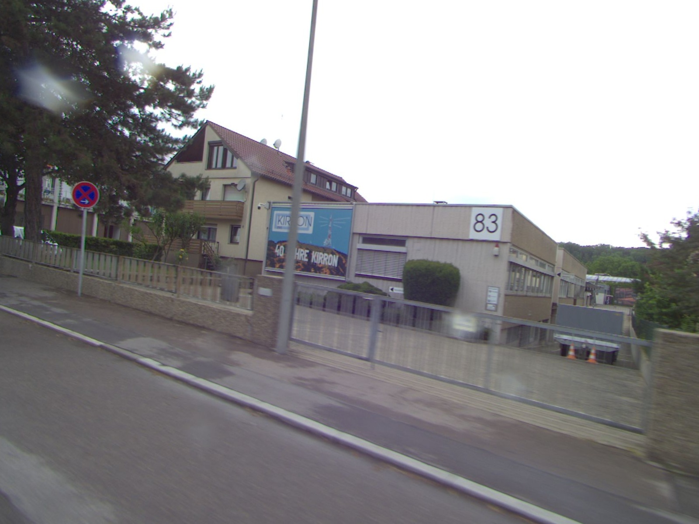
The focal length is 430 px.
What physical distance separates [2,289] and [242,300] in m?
6.69

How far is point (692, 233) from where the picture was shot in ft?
36.4

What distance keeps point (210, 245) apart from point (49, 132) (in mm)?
18265

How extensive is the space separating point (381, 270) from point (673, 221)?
1052 cm

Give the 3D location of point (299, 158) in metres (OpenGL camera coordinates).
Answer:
(-0.78, 1.56, -6.83)

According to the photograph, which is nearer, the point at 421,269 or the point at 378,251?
the point at 421,269

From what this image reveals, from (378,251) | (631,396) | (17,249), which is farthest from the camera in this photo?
(378,251)

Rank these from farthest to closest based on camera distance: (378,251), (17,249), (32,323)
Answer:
1. (378,251)
2. (17,249)
3. (32,323)

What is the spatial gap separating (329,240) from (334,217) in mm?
1068

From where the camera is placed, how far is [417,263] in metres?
16.2

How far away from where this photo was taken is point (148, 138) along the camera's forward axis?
16107 millimetres

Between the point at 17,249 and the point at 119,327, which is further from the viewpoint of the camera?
the point at 17,249

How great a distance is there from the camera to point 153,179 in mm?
15121

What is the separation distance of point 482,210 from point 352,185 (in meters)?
23.6

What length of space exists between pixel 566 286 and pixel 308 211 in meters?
22.2

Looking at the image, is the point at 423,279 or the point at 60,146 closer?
the point at 60,146

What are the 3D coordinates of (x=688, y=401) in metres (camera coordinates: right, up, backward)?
(3.28, -1.30, -4.02)

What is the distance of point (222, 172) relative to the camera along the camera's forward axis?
30068 millimetres

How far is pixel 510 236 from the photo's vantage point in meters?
16.0

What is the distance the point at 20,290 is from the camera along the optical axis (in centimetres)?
1044

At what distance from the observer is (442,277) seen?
15631mm

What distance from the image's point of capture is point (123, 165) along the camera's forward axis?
1486cm

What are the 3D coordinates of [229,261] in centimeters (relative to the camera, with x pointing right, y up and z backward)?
(-695, -1, -2533)
